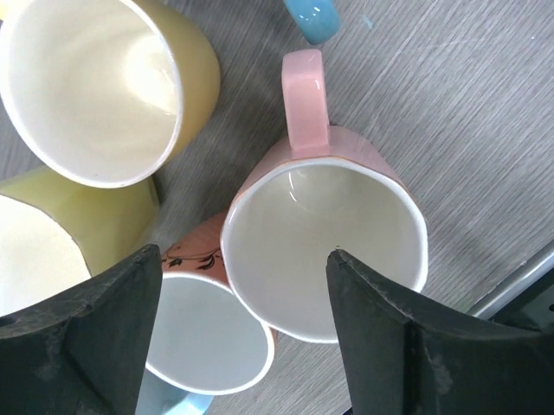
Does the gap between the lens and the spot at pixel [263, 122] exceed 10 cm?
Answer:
Yes.
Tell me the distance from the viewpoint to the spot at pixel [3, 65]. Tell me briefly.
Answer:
Maybe 14 cm.
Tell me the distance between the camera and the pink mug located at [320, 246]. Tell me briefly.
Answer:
Looks like 23 cm.
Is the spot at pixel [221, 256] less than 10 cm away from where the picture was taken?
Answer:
No.
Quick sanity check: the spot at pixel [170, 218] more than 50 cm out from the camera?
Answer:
No.
